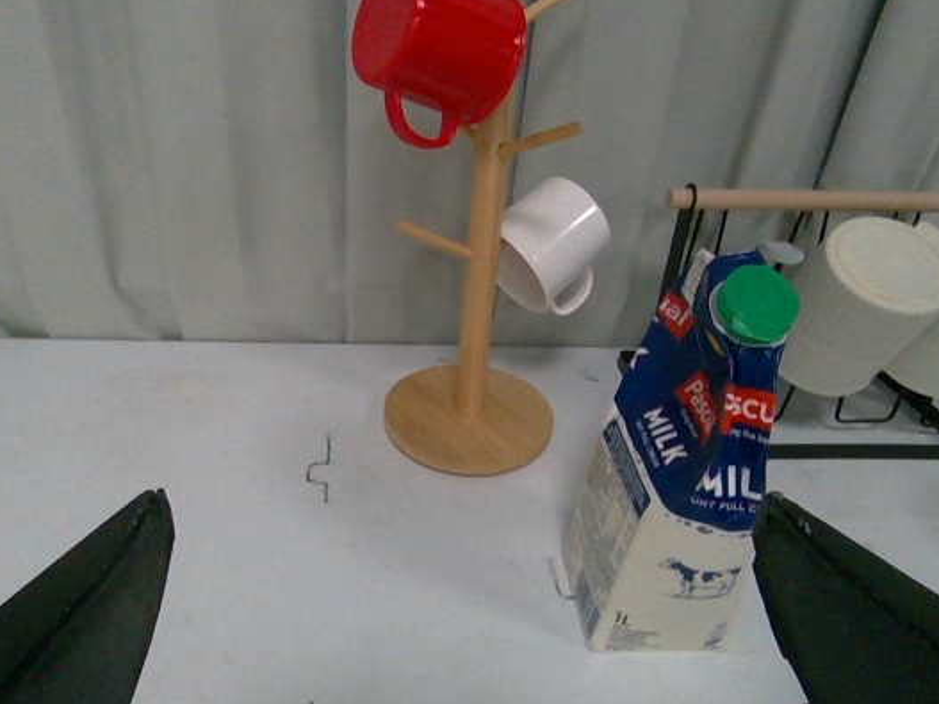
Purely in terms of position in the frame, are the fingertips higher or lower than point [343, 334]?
The fingertips are lower in the frame.
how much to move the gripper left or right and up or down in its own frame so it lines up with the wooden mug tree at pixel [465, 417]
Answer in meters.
Shift 0.051 m to the right and 0.233 m down.
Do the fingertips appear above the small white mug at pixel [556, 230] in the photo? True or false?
False.
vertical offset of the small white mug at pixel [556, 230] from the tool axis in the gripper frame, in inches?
Shift 3.7 in down.
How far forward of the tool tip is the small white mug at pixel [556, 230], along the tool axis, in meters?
Approximately 0.354 m.
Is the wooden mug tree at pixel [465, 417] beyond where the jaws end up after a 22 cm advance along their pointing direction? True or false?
true
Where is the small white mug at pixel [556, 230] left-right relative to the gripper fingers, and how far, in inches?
From here, 4.0 in to the right.
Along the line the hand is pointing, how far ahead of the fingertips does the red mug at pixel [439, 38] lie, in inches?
11.6 in more.
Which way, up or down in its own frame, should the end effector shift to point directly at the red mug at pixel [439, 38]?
In gripper coordinates, pointing straight at the red mug at pixel [439, 38] requires the gripper to move up.
